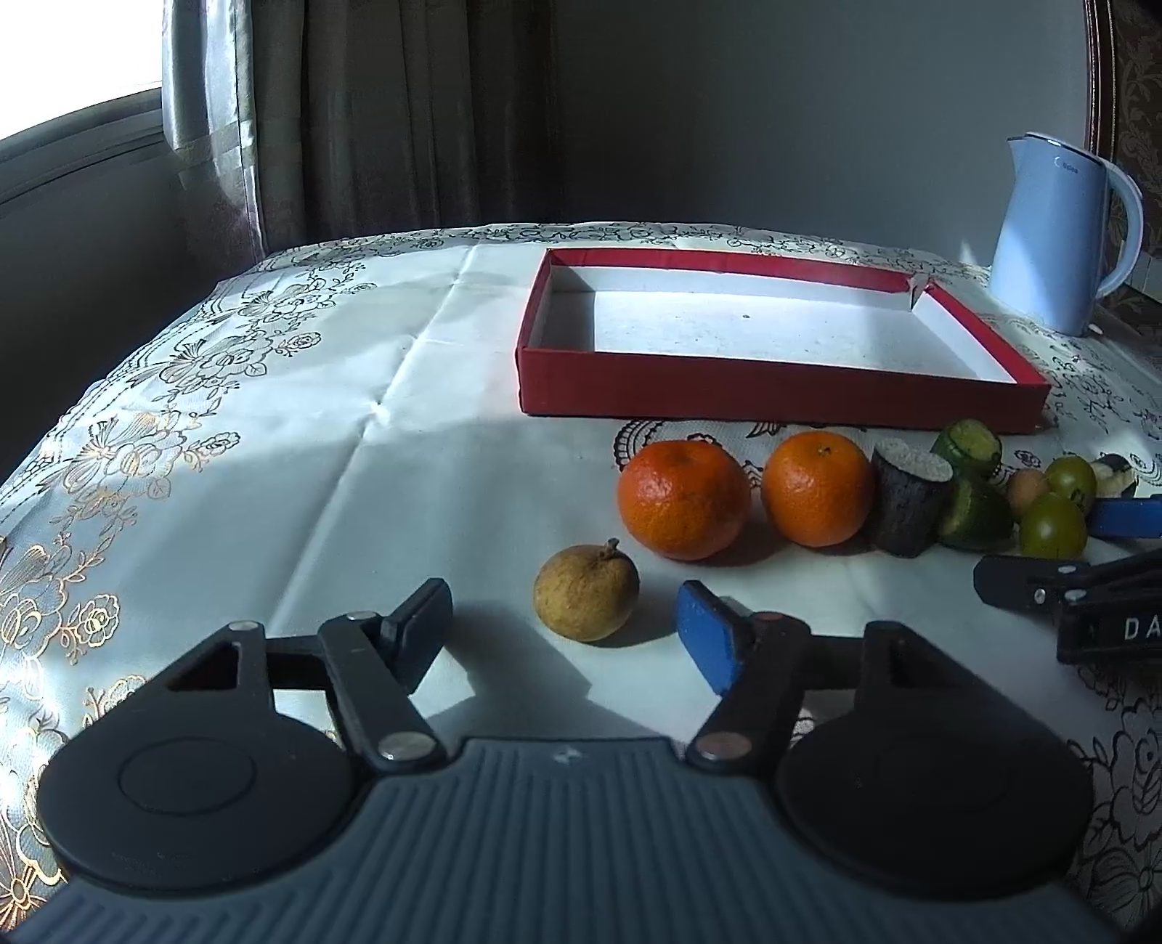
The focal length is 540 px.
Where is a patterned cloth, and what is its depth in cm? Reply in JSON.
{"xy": [289, 434], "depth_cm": 24.6}
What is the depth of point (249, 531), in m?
0.190
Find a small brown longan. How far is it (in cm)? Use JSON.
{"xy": [587, 592], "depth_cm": 14.4}
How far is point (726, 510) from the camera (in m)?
0.169
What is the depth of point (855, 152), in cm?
94.6
